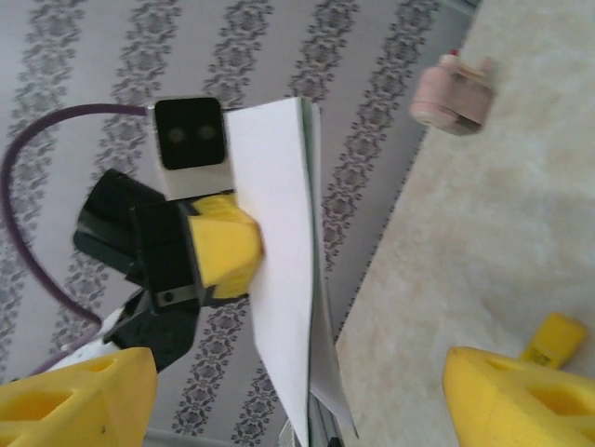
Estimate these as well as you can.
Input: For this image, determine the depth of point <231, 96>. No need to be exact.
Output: About 63 centimeters
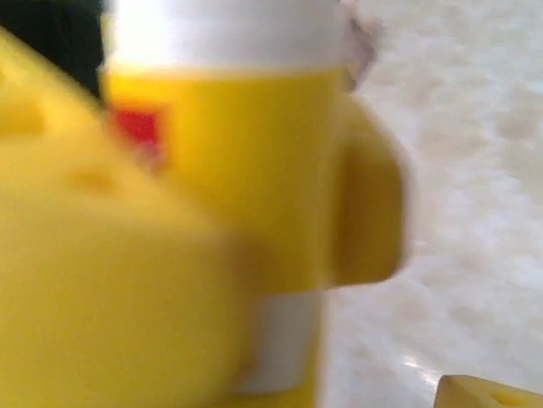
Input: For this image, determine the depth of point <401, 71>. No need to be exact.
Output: About 55 centimeters
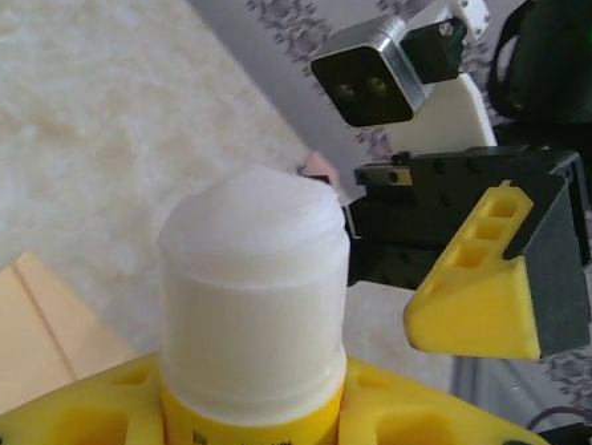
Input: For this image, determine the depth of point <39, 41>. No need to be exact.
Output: About 43 centimeters
